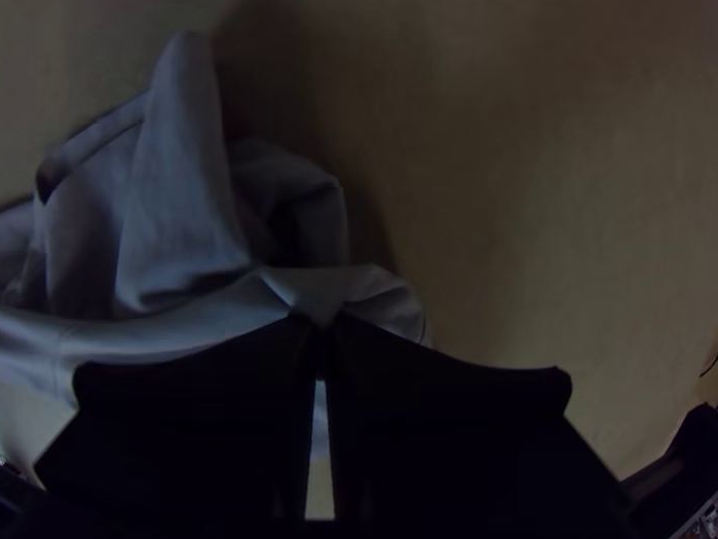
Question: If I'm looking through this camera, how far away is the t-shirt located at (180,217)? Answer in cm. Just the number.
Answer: 10.3

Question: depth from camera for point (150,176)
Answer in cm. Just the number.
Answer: 9.9

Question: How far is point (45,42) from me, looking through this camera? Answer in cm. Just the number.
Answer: 10.2

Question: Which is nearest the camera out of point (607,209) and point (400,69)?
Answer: point (400,69)

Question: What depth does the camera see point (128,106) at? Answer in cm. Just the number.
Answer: 11.9

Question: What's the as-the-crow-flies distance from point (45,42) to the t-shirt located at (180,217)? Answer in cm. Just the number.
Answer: 15.0

